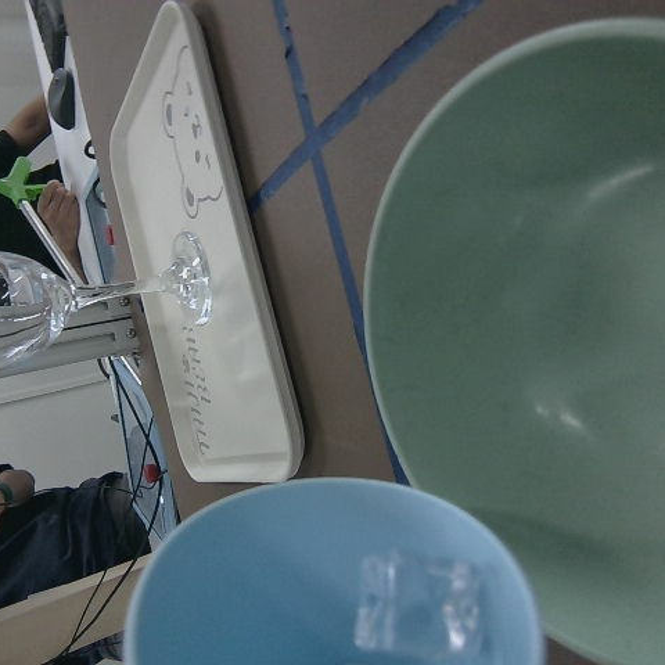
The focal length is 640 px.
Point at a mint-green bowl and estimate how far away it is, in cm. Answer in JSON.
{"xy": [546, 262], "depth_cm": 18.7}
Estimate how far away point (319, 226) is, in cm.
31.5
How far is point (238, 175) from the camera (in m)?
0.382
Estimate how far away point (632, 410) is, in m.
0.175
